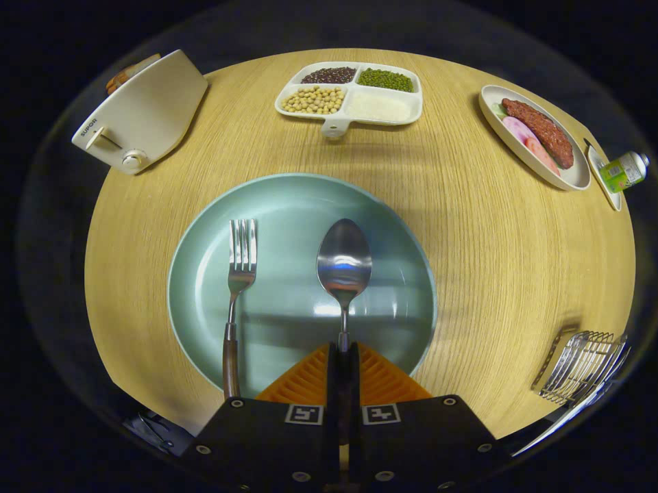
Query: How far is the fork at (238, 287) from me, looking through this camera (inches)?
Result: roughly 6.8 inches
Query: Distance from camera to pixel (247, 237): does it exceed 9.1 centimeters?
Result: yes
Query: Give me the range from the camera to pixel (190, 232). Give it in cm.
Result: roughly 16.2 centimeters
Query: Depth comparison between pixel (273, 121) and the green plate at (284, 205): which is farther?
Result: pixel (273, 121)
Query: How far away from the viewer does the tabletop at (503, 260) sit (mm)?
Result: roughly 161 millimeters
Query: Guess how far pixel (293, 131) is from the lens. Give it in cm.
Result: roughly 21.2 centimeters
